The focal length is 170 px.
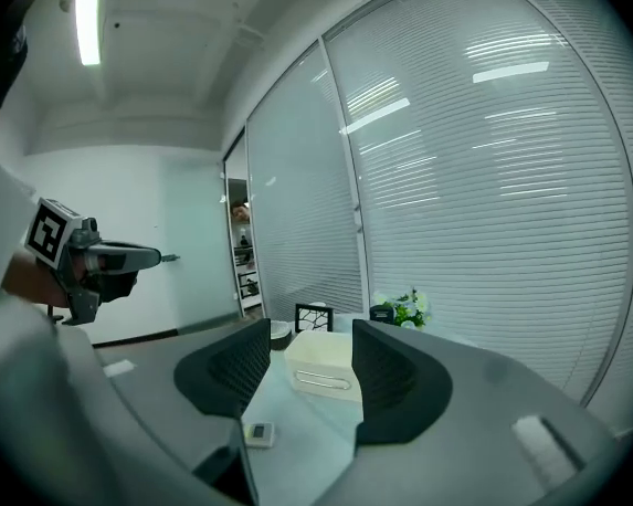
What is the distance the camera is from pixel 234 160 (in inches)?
81.45

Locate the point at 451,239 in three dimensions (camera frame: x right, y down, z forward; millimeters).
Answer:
(463, -41, 481)

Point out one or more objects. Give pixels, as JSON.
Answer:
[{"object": "container", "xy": [325, 364]}, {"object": "white remote control", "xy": [256, 432]}]

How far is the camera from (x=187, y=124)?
5.329ft

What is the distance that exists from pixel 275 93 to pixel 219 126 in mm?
1651

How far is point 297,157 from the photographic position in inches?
36.58

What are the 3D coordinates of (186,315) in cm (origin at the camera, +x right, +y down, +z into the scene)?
(-163.3, 81.4, 173.3)

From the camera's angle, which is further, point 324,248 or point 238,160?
point 238,160

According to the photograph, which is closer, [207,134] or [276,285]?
[276,285]

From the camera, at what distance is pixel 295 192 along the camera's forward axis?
989 millimetres

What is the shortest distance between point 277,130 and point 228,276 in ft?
6.226

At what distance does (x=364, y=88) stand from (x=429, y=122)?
367mm

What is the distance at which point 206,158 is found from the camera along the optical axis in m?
1.885

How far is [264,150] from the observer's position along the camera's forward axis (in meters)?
1.185

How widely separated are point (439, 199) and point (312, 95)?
935 mm

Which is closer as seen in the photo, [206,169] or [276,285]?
[276,285]

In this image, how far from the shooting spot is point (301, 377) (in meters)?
0.330

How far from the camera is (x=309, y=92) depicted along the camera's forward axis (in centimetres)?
76.8
